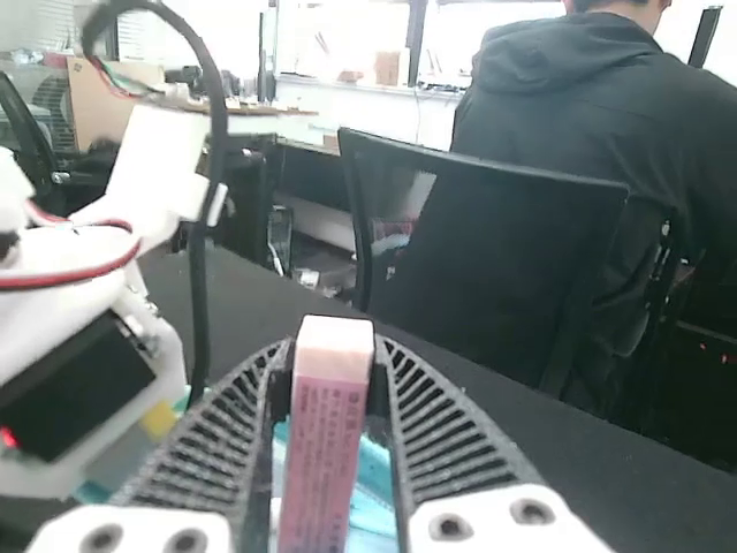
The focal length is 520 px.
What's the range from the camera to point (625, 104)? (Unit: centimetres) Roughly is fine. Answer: 58 centimetres
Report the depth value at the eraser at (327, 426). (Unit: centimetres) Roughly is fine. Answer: 12 centimetres
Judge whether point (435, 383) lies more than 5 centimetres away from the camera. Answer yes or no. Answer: yes
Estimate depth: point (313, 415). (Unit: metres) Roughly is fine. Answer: 0.12 metres
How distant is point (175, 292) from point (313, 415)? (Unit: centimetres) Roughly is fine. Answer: 46 centimetres
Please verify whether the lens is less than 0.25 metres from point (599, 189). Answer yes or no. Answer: no
